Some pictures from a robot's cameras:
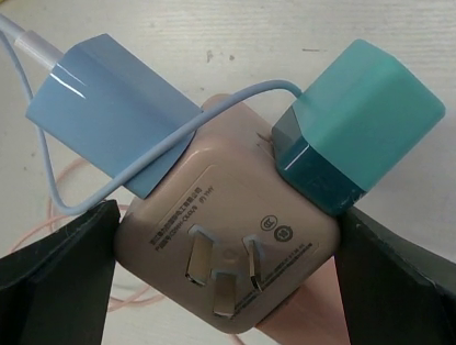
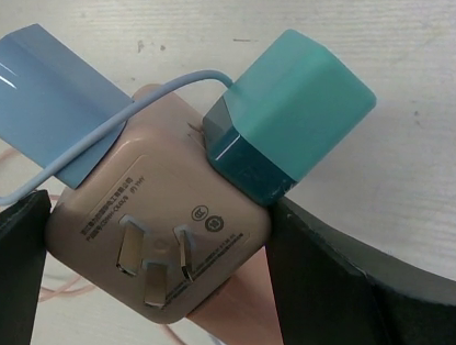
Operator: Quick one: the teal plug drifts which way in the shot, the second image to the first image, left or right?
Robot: Right.
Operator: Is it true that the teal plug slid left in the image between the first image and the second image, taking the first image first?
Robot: Yes.
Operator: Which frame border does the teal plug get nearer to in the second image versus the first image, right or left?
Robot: Left.
